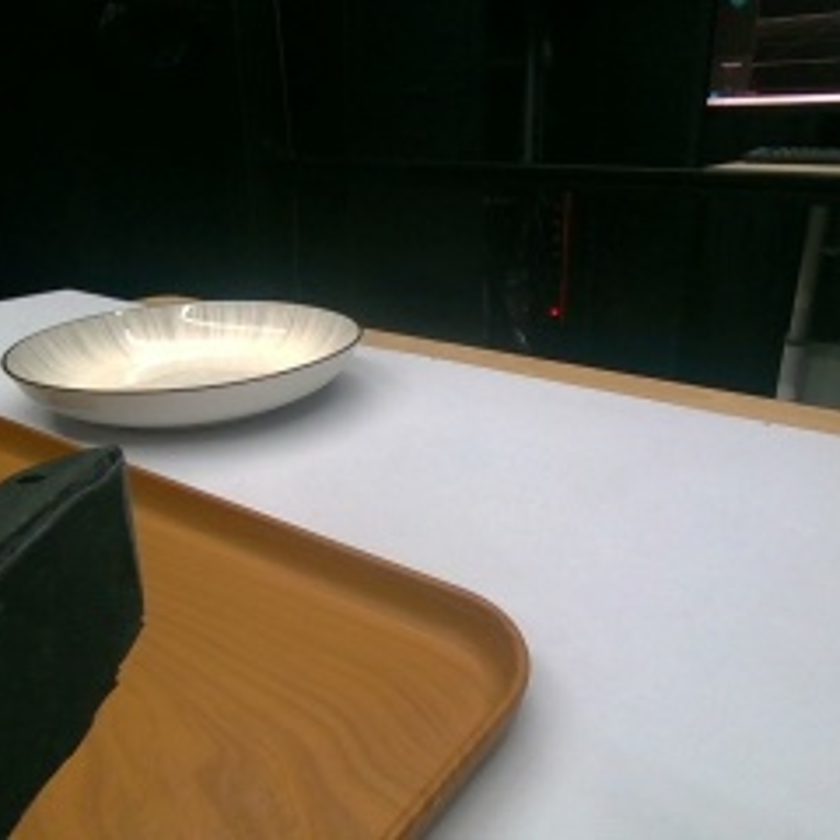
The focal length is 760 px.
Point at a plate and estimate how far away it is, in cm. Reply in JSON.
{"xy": [187, 358], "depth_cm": 45.6}
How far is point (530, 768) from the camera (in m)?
0.172
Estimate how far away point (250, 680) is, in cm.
19.5
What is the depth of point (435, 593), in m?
0.214
